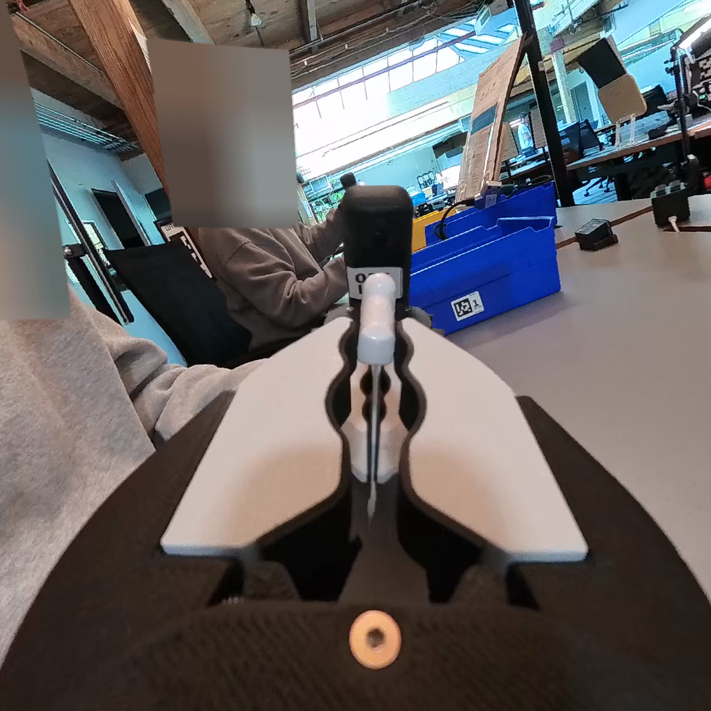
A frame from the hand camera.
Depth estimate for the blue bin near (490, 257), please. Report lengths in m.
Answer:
0.55
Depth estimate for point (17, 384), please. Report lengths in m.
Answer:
0.32
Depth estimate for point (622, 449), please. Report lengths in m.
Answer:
0.26
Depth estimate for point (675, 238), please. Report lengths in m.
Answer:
0.59
